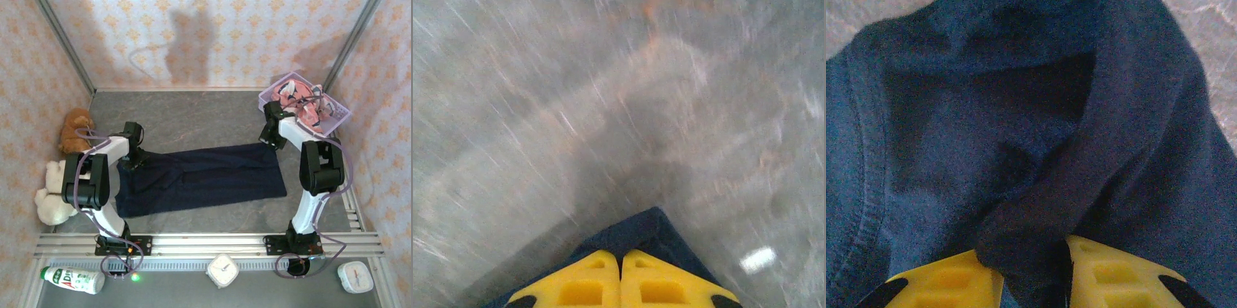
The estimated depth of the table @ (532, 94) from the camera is 0.127 meters.
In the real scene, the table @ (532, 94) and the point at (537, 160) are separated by 0.030 meters, point to point.
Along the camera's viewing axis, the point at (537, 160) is 0.130 meters out.
